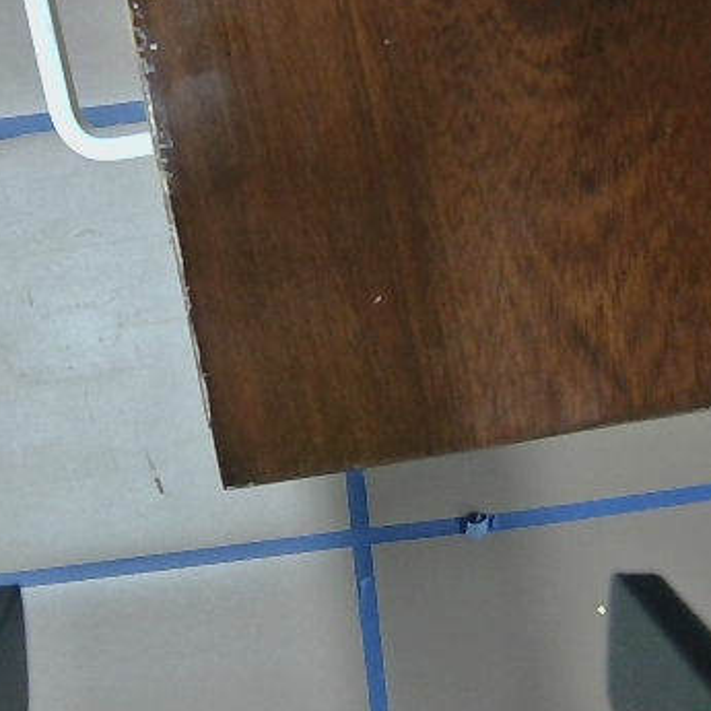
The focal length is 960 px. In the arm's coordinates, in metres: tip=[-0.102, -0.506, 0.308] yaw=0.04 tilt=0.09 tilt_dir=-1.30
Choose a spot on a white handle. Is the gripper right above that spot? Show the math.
White handle: at (91, 139)
Going straight down, the gripper lands at: (275, 387)
Error right in the image ≈ -0.054 m
Error up in the image ≈ 0.065 m
Image right, in the arm's axes = (cos(yaw), sin(yaw)) = (cos(0.04), sin(0.04)) = (0.999, 0.040)
Image up, in the arm's axes = (-sin(yaw), cos(yaw)) = (-0.040, 0.999)
Move = error right * image right + error up * image up = -0.054 * (0.999, 0.040) + 0.065 * (-0.040, 0.999) = (-0.057, 0.063) m
Goal = tip + move = (-0.102, -0.506) + (-0.057, 0.063) = (-0.159, -0.443) m
Distance to move = sqrt((-0.057)^2 + 0.063^2) = 0.085 m
Lined up (within 0.02 m)? 0.085 >= 0.02, so no
